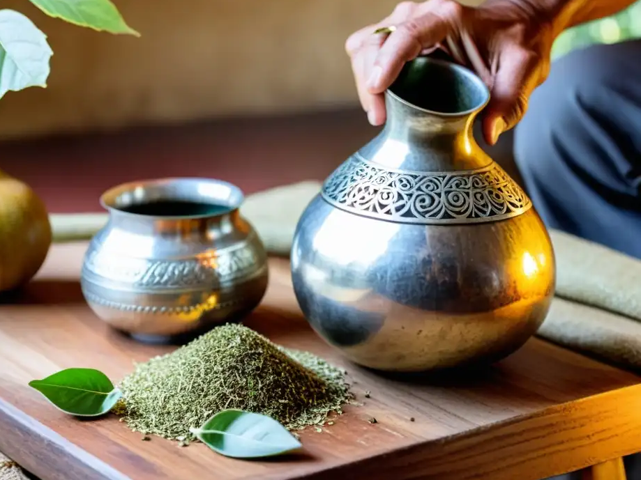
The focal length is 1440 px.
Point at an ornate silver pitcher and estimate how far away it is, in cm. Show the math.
Pixel: (424, 237)
Edges: (418, 370), (434, 60)
Apparent size = sqrt((434 - 418)**2 + (370 - 60)**2) = 310 px
Real size ~ 17.9 cm
Distance from the camera = focal length * real size / apparent size = 1440 * 17.9 / 310 = 83.1 cm
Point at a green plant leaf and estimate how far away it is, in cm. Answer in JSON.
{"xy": [76, 2], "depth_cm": 91.9}
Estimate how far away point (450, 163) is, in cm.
83.3
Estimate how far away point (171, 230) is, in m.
0.91
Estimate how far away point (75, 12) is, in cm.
91.5
